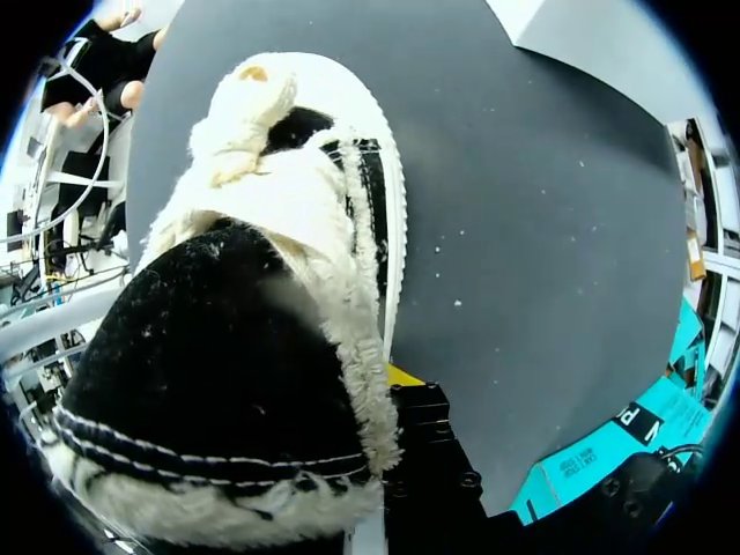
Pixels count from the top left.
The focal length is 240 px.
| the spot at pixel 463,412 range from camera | 14.8cm |
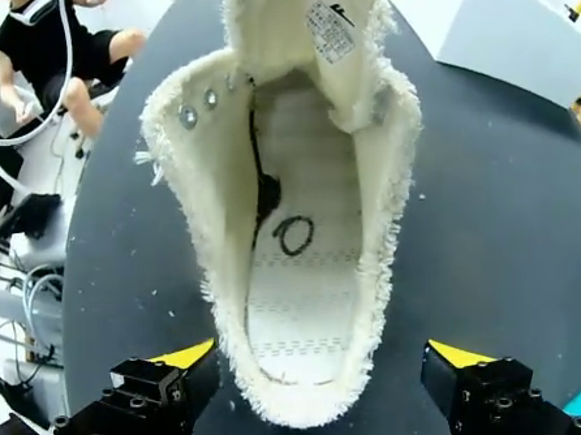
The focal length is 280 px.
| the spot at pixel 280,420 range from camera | 8.6cm |
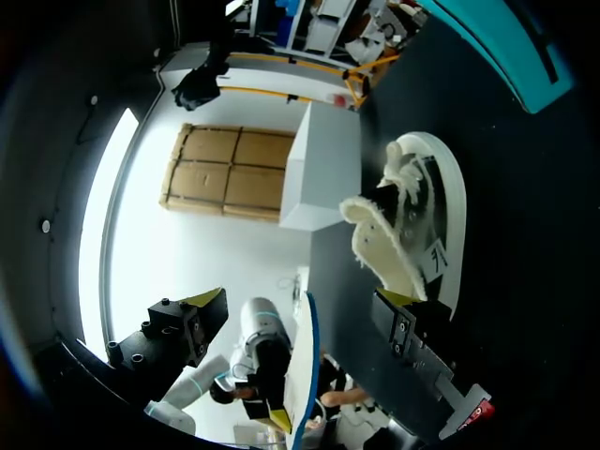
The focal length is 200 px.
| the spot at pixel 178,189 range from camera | 142.8cm |
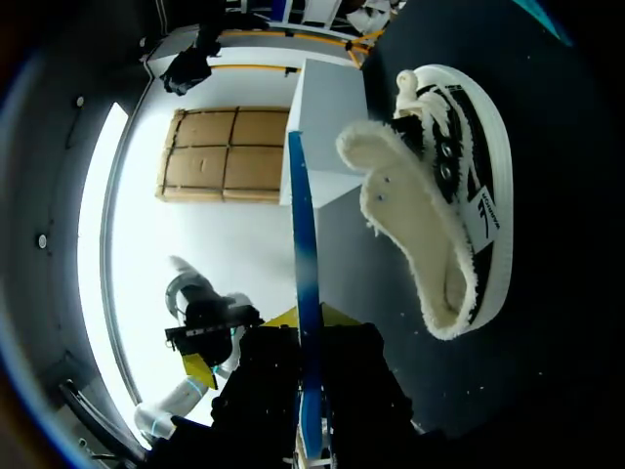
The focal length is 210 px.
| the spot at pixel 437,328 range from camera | 13.1cm |
